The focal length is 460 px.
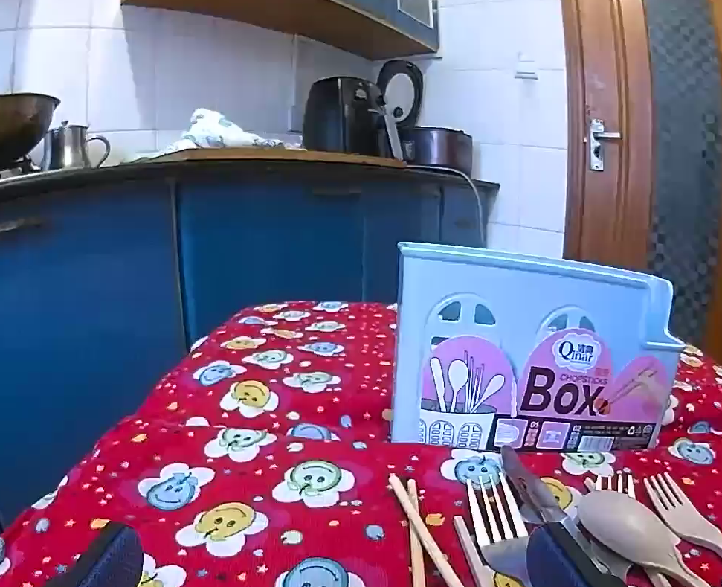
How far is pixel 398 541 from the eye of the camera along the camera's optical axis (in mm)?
175

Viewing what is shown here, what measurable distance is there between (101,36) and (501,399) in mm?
1231

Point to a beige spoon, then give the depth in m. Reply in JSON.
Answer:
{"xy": [633, 532], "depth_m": 0.152}

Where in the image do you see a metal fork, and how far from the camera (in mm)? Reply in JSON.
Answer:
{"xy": [495, 524], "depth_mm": 182}

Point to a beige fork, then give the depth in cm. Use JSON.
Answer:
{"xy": [700, 532], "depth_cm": 15.8}

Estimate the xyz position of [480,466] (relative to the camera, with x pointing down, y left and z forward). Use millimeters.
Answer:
(90, -65, 228)

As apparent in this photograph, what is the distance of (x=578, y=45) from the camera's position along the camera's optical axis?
1.29 metres

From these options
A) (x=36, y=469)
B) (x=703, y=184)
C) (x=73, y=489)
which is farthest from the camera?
(x=703, y=184)

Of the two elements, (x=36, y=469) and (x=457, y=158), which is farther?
(x=457, y=158)

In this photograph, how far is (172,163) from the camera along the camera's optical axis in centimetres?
61.1

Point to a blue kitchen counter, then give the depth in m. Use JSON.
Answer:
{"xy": [53, 331], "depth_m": 0.504}

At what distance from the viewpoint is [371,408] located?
1.032ft

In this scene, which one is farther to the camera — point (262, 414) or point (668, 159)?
point (668, 159)

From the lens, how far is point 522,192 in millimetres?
1556

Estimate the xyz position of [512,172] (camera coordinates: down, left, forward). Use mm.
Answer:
(-454, -539, 1561)

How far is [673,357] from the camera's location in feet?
0.79

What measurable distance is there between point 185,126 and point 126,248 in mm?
724

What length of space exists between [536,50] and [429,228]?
846mm

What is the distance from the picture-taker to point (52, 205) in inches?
19.17

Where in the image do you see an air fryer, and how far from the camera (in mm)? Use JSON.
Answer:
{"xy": [343, 115], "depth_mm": 1231}

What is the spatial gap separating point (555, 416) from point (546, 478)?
0.134 ft

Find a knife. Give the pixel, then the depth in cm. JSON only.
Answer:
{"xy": [536, 495], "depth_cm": 19.9}

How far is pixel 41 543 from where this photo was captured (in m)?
0.15
